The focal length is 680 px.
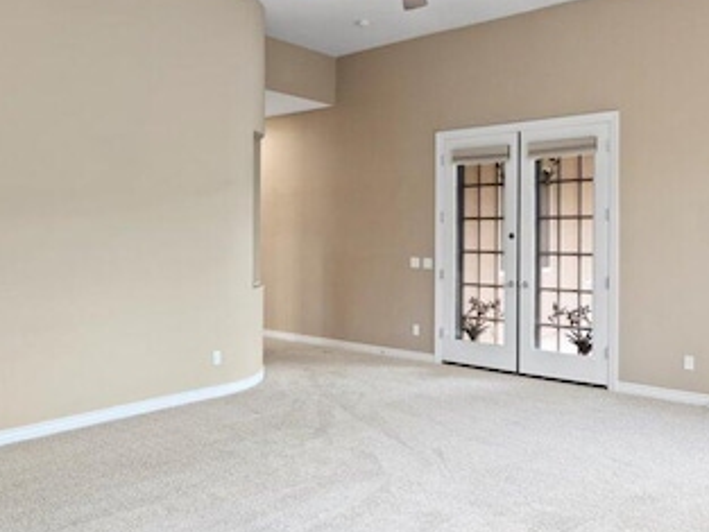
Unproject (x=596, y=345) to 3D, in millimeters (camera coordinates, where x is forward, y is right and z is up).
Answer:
(5719, 2096, -676)

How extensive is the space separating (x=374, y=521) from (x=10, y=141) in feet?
10.8

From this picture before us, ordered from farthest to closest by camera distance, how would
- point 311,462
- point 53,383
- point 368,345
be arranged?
point 368,345
point 53,383
point 311,462

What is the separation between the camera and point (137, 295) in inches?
204

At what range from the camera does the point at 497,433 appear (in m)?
4.48

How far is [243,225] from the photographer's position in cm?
594

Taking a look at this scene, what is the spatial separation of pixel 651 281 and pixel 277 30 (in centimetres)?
431

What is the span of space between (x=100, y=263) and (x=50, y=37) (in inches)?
61.7

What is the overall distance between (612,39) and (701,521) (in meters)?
4.00

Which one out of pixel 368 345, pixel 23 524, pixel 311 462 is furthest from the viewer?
pixel 368 345

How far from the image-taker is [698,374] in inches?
204

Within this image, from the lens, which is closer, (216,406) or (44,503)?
(44,503)

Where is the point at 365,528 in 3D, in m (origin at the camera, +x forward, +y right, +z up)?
(3.08, 0.06, -1.17)

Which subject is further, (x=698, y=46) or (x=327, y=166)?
(x=327, y=166)

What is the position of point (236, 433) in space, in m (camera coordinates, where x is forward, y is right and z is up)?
(4.64, -0.77, -1.11)

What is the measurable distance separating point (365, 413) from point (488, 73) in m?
3.46

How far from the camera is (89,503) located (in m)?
3.47

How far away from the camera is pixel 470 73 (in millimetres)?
6538

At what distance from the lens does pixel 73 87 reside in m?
4.75

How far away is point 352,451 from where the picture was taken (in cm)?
417

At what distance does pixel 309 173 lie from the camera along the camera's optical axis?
815cm

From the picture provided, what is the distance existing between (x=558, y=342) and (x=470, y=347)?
943 mm
